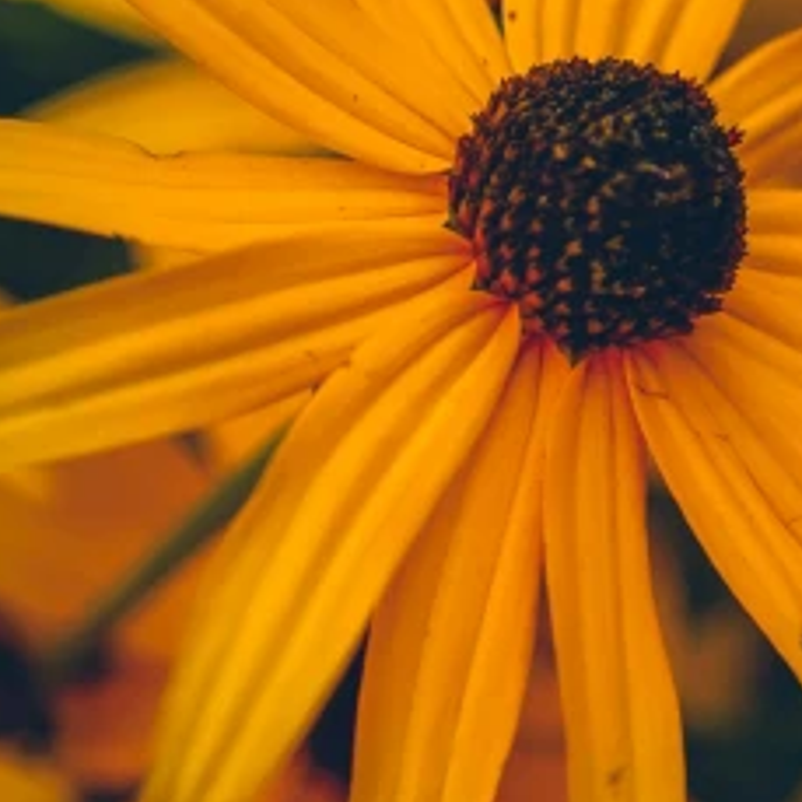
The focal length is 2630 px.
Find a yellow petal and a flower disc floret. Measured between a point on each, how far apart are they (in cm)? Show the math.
Yellow petal: pixel (614, 719), depth ≈ 14.5 cm
Flower disc floret: pixel (600, 201), depth ≈ 14.8 cm
Gap in the image plane ≈ 2.8 cm
Depth gap = 14.8 − 14.5 = 0.3 cm
Distance = √(gap in the image plane² + depth gap²) = √(2.8² + 0.3²) = 2.8 cm
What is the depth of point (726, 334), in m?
0.157
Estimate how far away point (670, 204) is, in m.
0.152
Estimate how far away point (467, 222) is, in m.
0.155
